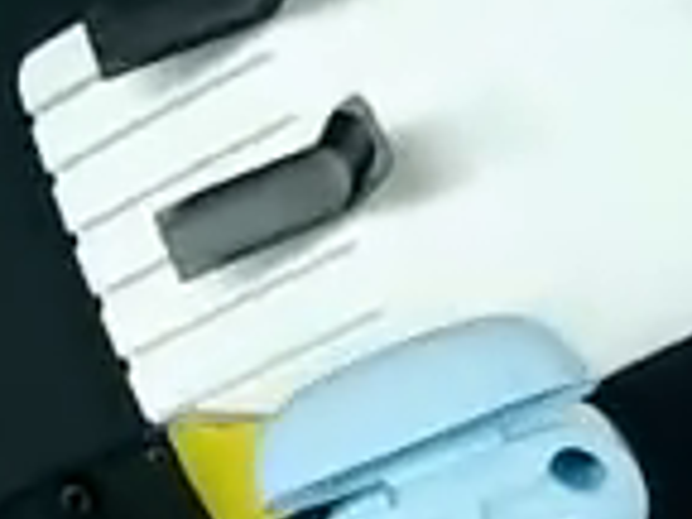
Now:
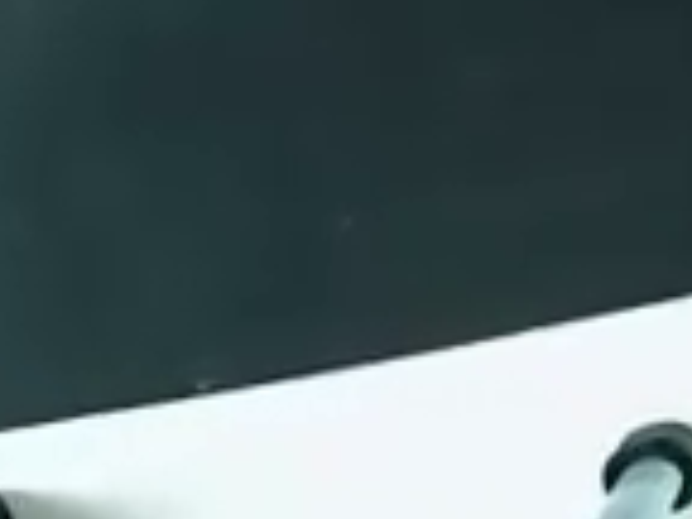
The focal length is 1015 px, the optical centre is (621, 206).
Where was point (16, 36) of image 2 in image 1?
out of view
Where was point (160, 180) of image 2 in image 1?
out of view
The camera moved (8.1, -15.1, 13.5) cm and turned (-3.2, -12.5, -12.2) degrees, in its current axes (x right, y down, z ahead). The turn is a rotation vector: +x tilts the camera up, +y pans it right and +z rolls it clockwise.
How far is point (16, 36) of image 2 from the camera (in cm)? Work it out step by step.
In image 1: out of view, so can't triangulate
Estimated depth: about 16.0 cm
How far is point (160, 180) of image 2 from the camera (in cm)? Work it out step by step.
In image 1: out of view, so can't triangulate
Estimated depth: about 15.3 cm
